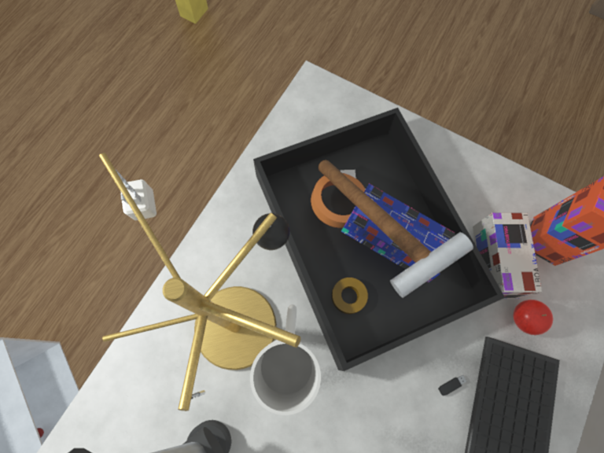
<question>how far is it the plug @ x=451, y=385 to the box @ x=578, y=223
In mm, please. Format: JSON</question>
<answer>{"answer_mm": 336}</answer>
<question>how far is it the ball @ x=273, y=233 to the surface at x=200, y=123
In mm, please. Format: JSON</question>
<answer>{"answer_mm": 1538}</answer>
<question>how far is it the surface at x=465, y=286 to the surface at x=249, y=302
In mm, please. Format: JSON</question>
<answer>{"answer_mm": 402}</answer>
